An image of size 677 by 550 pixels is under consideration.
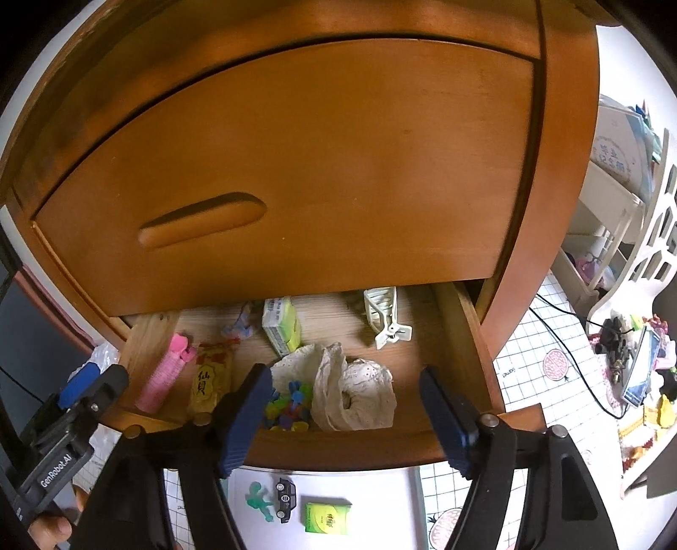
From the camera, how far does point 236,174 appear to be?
0.380 ft

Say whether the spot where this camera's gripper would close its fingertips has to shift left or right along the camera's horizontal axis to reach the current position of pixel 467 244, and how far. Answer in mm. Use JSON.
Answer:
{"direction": "right", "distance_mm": 79}

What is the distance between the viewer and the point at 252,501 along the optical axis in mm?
288

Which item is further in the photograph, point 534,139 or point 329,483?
point 329,483

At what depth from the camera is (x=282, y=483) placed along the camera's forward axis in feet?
0.998

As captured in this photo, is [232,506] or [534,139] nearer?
[534,139]

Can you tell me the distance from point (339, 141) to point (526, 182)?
107mm

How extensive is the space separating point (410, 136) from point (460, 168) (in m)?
0.032

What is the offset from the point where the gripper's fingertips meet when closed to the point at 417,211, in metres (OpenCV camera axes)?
(0.041, -0.083, 0.005)

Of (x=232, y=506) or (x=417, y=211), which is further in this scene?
(x=232, y=506)

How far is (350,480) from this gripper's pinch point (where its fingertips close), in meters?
0.287

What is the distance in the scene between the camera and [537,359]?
1.224 ft

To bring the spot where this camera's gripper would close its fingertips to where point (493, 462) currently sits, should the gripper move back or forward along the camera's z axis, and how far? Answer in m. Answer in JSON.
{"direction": "back", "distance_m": 0.077}

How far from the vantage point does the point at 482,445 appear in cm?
6.4

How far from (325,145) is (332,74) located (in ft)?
0.117

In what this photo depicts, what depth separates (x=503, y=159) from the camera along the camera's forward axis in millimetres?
104

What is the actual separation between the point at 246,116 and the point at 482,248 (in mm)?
155

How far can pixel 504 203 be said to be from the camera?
4.88 inches

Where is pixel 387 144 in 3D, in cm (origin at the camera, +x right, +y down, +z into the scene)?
(2.2, -7.1, 10.6)

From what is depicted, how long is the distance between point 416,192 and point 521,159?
0.065 metres

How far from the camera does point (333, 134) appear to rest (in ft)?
0.338

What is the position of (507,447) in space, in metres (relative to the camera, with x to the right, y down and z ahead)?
(0.050, 0.045, 0.057)

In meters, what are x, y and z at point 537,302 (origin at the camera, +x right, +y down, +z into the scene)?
(0.426, 0.012, 0.449)

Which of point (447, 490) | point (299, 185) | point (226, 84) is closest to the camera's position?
point (226, 84)

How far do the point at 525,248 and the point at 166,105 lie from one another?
22.9cm

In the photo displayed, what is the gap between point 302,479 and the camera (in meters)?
0.314

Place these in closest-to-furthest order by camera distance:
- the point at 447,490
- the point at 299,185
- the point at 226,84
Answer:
the point at 226,84
the point at 299,185
the point at 447,490
